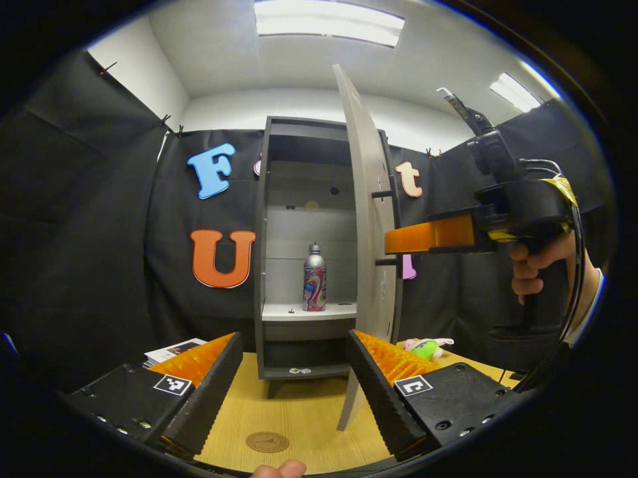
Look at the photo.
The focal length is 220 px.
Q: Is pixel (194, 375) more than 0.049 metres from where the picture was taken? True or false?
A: True.
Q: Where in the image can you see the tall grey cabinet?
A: (276, 232)
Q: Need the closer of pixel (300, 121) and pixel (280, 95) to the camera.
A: Pixel (300, 121).
